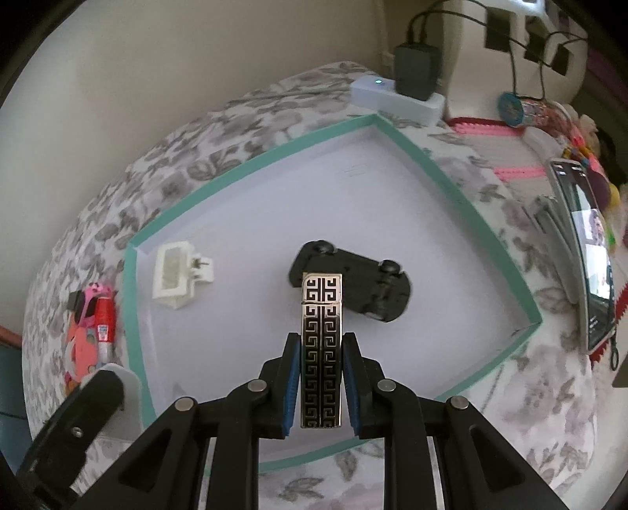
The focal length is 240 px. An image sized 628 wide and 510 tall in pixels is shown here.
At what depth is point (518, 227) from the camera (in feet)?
0.51

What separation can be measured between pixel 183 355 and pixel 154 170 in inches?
11.83

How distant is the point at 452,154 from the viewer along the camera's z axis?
19.4 cm

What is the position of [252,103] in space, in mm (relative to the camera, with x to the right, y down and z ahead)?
(-103, -273, 299)

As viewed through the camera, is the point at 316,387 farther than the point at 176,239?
No

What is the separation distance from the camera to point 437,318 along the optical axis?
14.5 cm

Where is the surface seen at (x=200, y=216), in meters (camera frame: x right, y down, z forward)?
(-0.118, -0.060, 0.216)

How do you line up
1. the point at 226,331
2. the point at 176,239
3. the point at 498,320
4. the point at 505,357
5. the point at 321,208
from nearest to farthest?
the point at 505,357, the point at 498,320, the point at 226,331, the point at 321,208, the point at 176,239

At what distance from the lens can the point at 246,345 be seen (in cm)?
16.3

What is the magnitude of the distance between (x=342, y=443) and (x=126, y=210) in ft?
1.21

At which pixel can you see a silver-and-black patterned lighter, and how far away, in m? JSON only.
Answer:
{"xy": [322, 345], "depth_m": 0.111}

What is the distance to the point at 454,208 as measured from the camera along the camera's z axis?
6.23 inches

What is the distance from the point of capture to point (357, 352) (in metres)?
0.10

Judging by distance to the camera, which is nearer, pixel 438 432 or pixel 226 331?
pixel 438 432

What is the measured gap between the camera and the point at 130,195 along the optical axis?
28.5 centimetres

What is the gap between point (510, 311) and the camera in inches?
5.14

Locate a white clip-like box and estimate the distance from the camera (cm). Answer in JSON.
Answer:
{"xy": [174, 275], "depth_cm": 16.8}

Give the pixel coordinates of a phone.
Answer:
[588,251]

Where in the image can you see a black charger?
(417, 70)

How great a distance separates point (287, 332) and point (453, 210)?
15.3 centimetres

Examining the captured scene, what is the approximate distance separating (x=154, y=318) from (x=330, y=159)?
0.23 m
